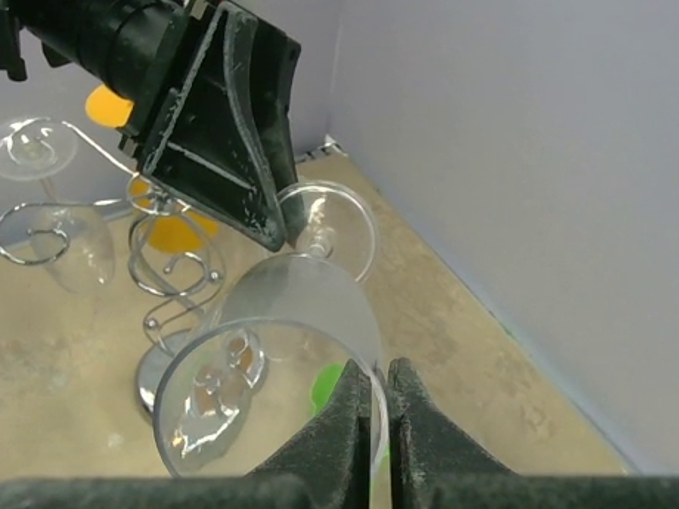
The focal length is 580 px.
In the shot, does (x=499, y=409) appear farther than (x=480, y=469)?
Yes

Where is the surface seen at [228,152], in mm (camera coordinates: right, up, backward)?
(-58, 53, -313)

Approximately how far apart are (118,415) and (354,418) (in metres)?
0.669

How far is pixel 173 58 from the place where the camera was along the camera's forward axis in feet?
0.995

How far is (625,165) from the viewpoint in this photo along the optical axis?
2.007 feet

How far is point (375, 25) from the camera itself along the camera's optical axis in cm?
89.3

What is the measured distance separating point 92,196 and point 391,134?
0.472 m

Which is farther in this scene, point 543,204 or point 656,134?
point 543,204

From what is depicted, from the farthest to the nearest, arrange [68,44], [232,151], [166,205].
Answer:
[166,205] → [68,44] → [232,151]

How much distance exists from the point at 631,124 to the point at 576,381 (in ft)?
1.171

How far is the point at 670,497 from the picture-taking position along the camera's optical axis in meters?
0.031

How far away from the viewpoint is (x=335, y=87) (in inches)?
40.94

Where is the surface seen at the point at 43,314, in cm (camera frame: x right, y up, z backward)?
(-38.4, -8.0, -77.7)

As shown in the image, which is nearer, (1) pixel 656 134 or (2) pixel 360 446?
(2) pixel 360 446

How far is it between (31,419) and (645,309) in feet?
2.368

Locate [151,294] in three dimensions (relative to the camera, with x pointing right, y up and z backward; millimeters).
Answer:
(-257, -56, -813)

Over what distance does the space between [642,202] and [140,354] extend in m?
0.626

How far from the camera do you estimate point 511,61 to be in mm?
701

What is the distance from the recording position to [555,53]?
0.646 m

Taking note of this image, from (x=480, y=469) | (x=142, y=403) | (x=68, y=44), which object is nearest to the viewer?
(x=480, y=469)

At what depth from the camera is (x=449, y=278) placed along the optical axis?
2.937 feet

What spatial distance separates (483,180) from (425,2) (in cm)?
24.8

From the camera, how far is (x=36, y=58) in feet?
2.436
